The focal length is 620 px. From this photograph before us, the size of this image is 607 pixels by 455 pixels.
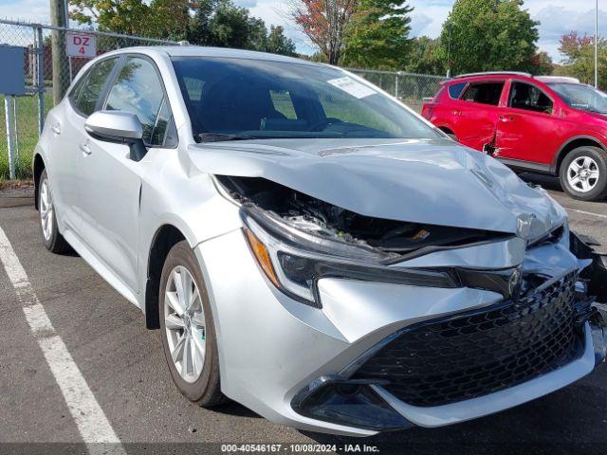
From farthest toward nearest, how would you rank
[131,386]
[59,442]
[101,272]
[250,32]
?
[250,32]
[101,272]
[131,386]
[59,442]

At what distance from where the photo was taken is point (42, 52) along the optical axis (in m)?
8.25

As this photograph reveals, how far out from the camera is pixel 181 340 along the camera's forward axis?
283 centimetres

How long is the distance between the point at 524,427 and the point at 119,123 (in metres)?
2.40

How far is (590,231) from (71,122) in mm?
5161

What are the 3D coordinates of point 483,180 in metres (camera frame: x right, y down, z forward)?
(0.79, -0.21, 2.73)

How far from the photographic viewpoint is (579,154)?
8.55 meters

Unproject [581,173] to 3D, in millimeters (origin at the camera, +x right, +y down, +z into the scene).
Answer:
(3832, -738, 8562)

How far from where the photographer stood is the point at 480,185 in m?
2.65

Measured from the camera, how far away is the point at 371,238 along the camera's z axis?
2420 millimetres

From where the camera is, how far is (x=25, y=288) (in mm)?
4422

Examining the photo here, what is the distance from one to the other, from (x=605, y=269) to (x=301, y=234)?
182cm

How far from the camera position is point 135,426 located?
8.89ft

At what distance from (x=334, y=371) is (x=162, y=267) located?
3.88ft

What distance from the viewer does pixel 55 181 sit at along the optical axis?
461 cm

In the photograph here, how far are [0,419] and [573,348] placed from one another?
8.30 feet

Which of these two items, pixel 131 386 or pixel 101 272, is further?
pixel 101 272

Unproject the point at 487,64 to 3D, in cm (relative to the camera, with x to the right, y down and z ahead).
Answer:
(1668, -1471, 5625)

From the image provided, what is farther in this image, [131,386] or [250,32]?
[250,32]

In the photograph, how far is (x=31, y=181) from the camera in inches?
327

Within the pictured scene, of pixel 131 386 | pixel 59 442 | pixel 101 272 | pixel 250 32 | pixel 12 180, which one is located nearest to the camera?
pixel 59 442

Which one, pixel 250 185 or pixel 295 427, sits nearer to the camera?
pixel 295 427

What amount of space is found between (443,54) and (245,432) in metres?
56.6
